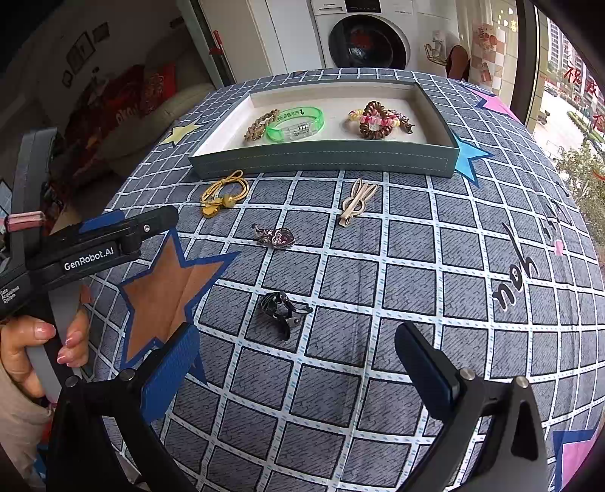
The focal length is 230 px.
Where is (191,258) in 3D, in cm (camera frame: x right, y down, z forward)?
(-9.6, 0.0, 19.9)

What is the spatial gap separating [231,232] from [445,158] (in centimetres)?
20.9

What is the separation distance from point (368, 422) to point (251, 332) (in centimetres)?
9.7

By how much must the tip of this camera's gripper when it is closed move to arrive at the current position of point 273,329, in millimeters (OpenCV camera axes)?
(-16, 10, 21)

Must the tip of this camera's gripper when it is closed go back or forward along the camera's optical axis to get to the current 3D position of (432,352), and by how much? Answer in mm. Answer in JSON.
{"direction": "back", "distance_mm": 55}

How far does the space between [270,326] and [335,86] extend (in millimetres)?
364

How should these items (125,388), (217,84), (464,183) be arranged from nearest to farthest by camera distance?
1. (125,388)
2. (464,183)
3. (217,84)

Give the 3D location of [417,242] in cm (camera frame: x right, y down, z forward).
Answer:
(9.2, -1.2, 15.9)

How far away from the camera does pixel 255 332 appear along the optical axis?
0.497 ft

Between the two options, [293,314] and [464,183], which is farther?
[464,183]

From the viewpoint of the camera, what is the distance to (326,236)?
0.585 feet

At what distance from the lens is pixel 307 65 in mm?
1126

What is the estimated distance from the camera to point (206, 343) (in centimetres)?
15.4

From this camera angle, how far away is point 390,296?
143mm

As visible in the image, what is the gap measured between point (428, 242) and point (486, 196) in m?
0.10

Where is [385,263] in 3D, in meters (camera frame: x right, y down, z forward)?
(0.063, 0.004, 0.156)

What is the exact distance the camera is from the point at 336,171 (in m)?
0.22

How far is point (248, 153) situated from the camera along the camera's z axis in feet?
0.71

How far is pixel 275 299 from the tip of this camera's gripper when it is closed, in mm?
23

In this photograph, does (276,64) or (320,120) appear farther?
(276,64)

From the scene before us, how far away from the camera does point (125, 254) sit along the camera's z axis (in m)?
0.11

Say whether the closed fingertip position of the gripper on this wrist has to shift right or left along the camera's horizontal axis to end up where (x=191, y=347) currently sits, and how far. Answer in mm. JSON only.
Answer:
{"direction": "left", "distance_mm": 50}

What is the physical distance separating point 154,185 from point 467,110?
520 millimetres

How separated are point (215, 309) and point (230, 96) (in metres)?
0.53

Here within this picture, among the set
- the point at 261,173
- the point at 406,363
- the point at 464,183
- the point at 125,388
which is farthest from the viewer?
the point at 261,173

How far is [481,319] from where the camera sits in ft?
0.38

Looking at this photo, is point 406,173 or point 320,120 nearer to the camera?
point 406,173
